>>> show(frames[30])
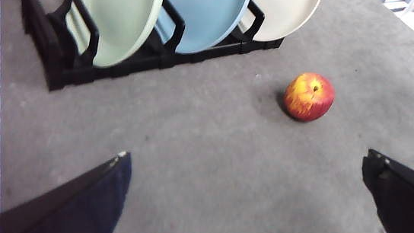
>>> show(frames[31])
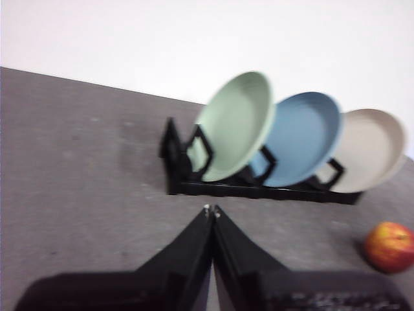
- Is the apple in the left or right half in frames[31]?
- Right.
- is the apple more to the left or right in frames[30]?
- Right.
